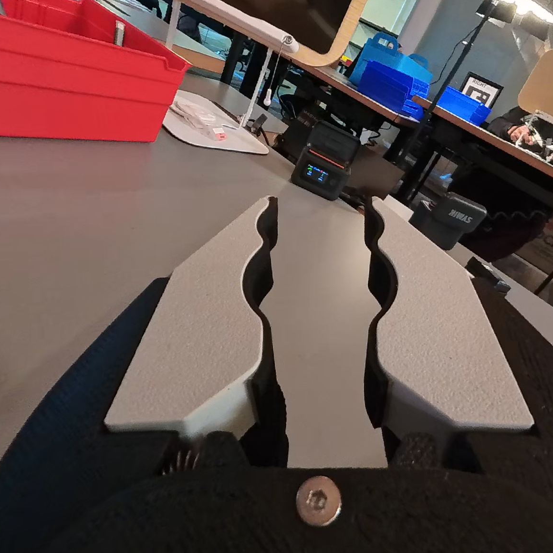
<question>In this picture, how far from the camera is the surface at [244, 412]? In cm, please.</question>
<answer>~7.6 centimeters.</answer>
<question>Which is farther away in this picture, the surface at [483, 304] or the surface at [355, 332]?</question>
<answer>The surface at [355, 332].</answer>
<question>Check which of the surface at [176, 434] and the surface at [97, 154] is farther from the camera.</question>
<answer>The surface at [97, 154].</answer>
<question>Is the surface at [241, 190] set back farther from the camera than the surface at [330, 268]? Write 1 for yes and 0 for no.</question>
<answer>1</answer>
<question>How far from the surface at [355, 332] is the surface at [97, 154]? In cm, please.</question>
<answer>~30.2 centimeters.</answer>
